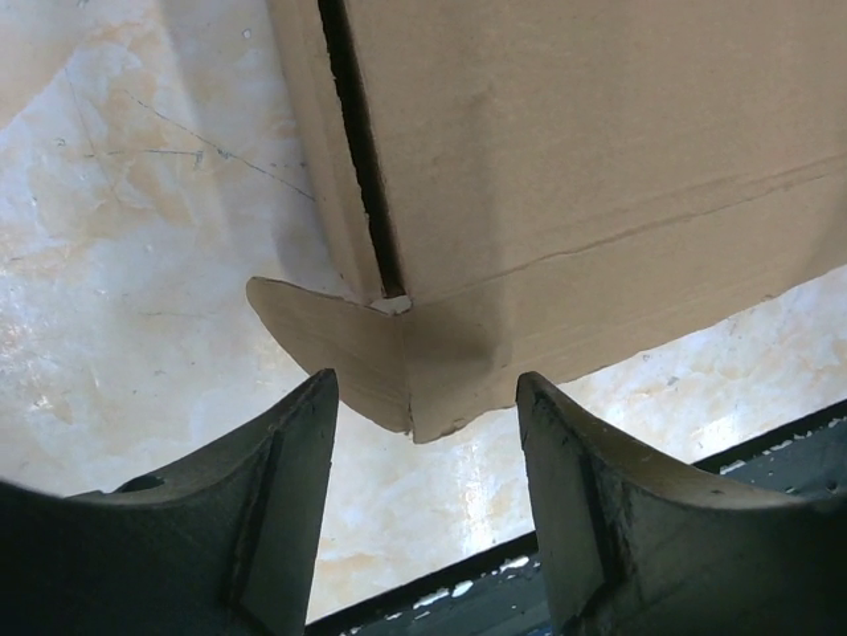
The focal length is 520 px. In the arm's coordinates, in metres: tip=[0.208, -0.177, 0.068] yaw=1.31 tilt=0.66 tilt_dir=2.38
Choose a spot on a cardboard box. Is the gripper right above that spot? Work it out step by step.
Cardboard box: at (580, 179)
Going straight down, the gripper lands at: (433, 385)
Offset right in the picture ≈ 0.040 m
Offset up in the picture ≈ 0.057 m
Picture right, in the arm's axes = (cos(yaw), sin(yaw)) = (cos(1.31), sin(1.31)) = (0.258, 0.966)
Picture up, in the arm's axes = (-sin(yaw), cos(yaw)) = (-0.966, 0.258)
Move = offset right × picture right + offset up × picture up = 0.040 × (0.258, 0.966) + 0.057 × (-0.966, 0.258) = (-0.045, 0.053) m
Goal = tip + move = (0.208, -0.177) + (-0.045, 0.053) = (0.163, -0.124) m
Distance to move = √((-0.045)² + 0.053²) = 0.070 m
Lined up (within 0.02 m)? 0.070 ≥ 0.02, so no
